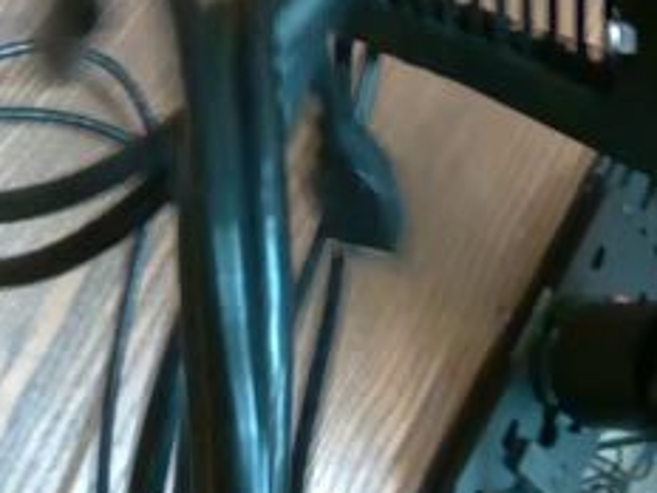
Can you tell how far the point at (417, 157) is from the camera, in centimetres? 47.3 cm
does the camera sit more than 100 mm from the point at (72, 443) Yes
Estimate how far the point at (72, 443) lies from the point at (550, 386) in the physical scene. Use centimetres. 22.9 cm
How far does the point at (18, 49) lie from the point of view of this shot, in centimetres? 36.2 cm
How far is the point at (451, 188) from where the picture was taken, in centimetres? 48.4 cm
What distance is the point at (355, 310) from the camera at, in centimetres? 44.5 cm
